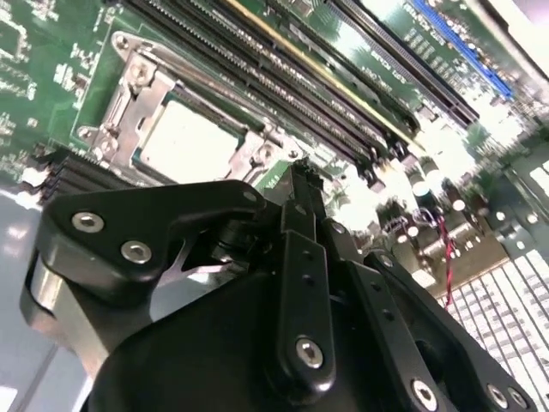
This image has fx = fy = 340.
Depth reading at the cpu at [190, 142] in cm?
17.0 centimetres from the camera.
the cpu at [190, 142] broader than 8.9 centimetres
Nope
